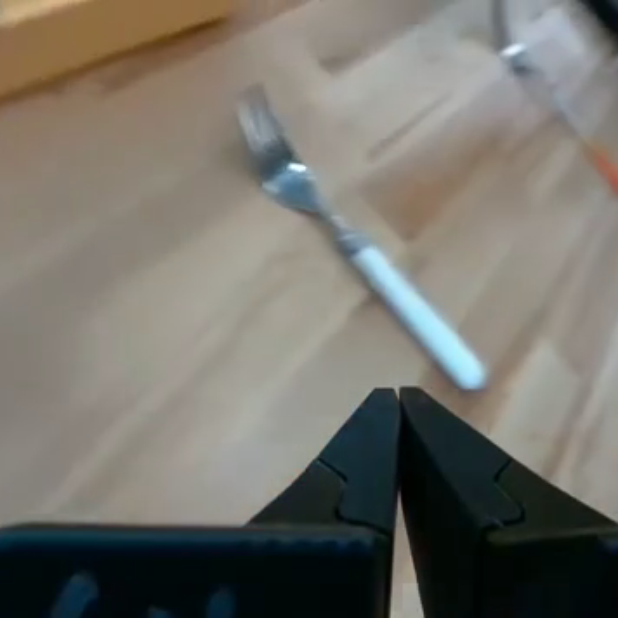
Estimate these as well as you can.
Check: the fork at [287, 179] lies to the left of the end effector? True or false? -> true
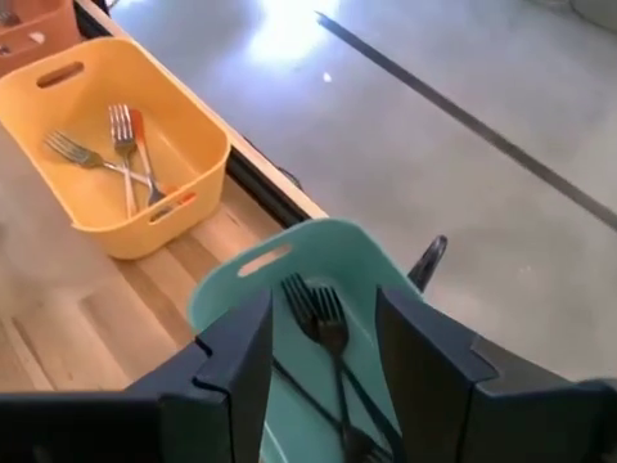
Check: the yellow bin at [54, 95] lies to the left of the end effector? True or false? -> true
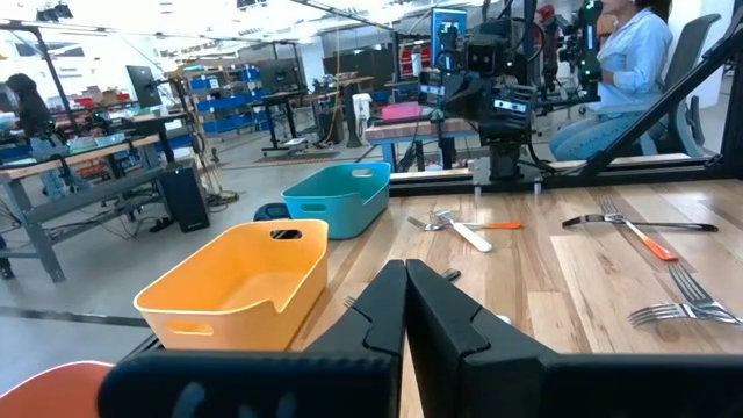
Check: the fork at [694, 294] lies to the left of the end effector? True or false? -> false
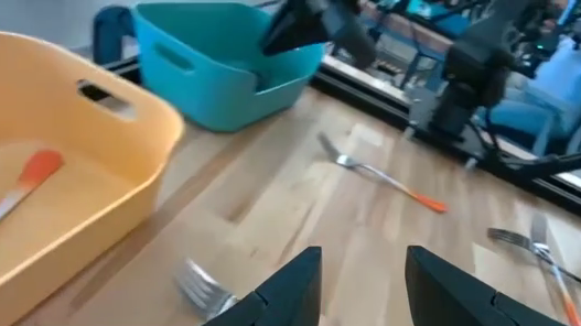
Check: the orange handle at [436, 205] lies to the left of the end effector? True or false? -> false
